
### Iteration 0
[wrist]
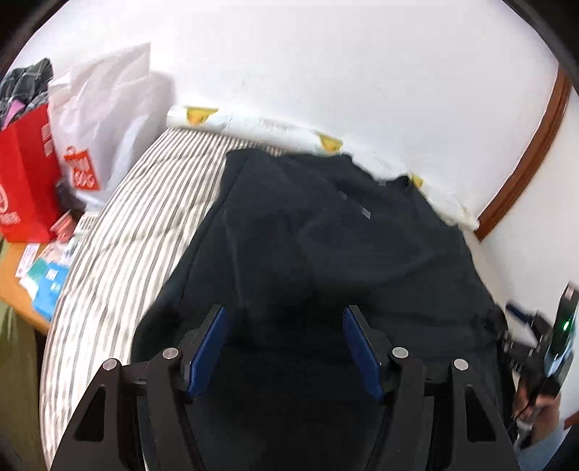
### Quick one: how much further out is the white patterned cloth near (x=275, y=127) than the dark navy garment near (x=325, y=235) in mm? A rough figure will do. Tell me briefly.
Around 126 millimeters, I think.

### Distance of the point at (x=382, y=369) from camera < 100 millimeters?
yes

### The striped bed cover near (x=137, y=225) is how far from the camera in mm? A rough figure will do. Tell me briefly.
190 millimeters.


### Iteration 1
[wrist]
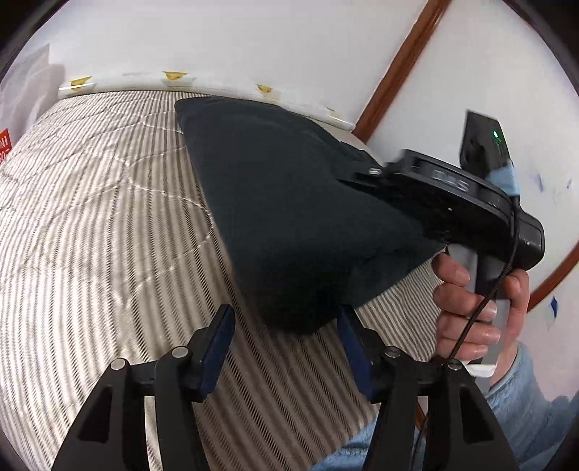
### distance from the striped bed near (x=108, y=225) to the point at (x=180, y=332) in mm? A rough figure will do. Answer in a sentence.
It's about 81 millimeters.


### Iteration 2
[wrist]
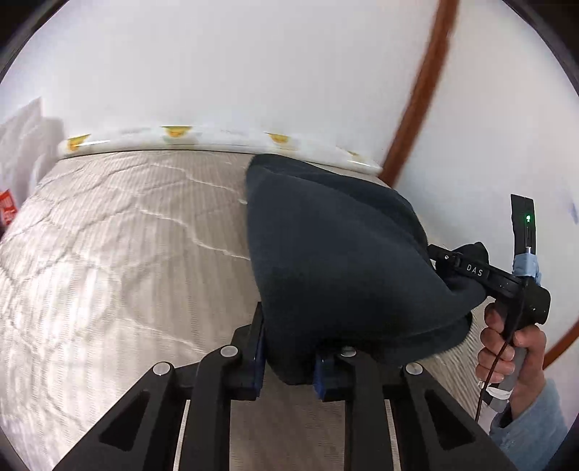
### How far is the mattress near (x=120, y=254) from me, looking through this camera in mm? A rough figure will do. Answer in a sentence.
It's 176 millimeters away.

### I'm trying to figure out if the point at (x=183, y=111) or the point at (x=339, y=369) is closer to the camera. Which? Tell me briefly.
Closer: the point at (x=339, y=369)

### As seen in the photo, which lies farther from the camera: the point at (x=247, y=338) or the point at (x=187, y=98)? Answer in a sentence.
The more distant is the point at (x=187, y=98).

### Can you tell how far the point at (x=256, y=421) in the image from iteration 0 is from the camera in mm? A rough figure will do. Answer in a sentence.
That's 111 millimeters.

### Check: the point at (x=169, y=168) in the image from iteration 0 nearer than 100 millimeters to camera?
no

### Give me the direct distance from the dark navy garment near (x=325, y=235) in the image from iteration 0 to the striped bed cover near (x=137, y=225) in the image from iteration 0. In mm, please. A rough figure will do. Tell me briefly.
Roughly 196 millimeters.

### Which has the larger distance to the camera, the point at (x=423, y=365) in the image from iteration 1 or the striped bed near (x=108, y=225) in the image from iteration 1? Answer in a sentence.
The farther one is the striped bed near (x=108, y=225) in the image from iteration 1.

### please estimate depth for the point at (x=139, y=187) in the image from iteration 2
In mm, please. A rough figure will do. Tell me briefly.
Around 270 millimeters.

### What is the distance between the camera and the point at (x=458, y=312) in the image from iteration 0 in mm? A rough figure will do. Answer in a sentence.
I'd say 226 millimeters.

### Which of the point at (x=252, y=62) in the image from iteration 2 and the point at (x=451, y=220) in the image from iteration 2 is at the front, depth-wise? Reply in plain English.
The point at (x=252, y=62) in the image from iteration 2, by the look of it.

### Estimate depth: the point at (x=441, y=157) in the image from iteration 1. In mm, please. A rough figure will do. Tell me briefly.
Maybe 549 millimeters.

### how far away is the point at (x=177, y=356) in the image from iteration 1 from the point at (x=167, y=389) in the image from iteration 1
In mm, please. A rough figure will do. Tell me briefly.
Somewhere around 17 millimeters.

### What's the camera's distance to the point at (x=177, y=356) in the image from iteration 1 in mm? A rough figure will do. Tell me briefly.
67 millimeters, roughly.

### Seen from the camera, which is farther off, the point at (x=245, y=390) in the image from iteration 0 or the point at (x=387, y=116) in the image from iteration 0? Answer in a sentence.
The point at (x=387, y=116) in the image from iteration 0 is further away.

